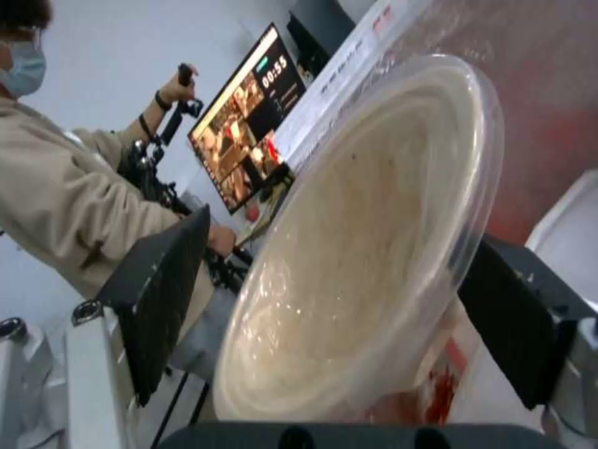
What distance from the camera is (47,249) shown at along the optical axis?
0.692m

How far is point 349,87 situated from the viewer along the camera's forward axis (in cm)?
31.3

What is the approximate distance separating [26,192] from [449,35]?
81.2cm

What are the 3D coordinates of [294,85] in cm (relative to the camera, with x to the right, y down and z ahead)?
(-1.5, -39.5, 114.6)

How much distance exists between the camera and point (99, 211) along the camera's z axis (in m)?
0.715

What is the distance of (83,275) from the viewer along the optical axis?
30.28 inches

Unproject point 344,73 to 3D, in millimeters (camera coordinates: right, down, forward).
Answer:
(48, -120, 319)

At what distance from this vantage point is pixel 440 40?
27.8cm

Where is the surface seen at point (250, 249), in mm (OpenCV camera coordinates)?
(-232, 86, 1470)

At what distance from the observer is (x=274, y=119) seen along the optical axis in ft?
4.012

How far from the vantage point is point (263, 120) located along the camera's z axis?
1.241m

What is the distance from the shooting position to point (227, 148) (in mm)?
1359

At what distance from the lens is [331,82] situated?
1.064 ft
